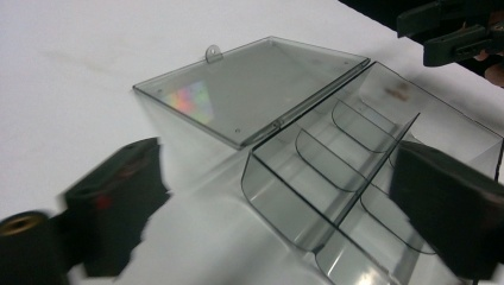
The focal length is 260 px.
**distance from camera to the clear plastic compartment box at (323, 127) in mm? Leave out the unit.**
231

